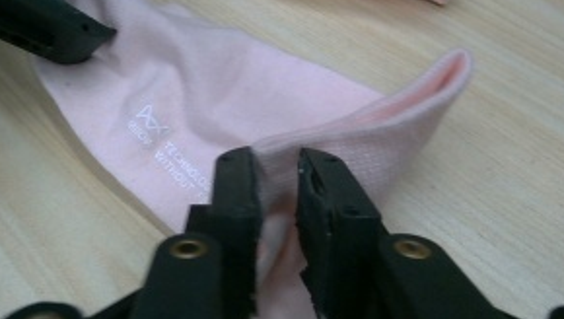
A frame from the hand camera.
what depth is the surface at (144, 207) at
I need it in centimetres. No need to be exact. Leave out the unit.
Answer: 12
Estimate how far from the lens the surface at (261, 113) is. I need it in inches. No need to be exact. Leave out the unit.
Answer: 5
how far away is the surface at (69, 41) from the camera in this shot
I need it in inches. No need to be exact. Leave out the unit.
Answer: 5
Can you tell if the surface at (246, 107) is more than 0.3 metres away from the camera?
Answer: no
